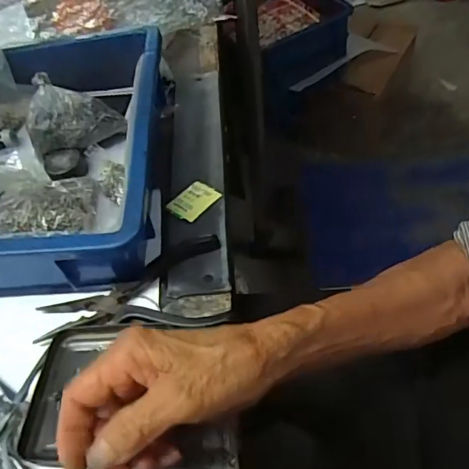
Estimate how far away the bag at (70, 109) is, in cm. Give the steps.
Opposite edges: (26, 121), (127, 121)
Actual size parallel to the image plane ≈ 10.3 cm
Apparent size = 127 − 26 = 101 px
Focal length ≈ 470 px
Depth = focal length × actual size ÷ apparent size = 470 × 10.3 ÷ 101 = 47.9 cm
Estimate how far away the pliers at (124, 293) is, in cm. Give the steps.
Opposite edges: (33, 342), (230, 315)
Actual size parallel to the image plane ≈ 16.1 cm
Apparent size = √((230 − 33)² + (342 − 315)²) = 199 px
Depth = focal length × actual size ÷ apparent size = 470 × 16.1 ÷ 199 = 38.0 cm
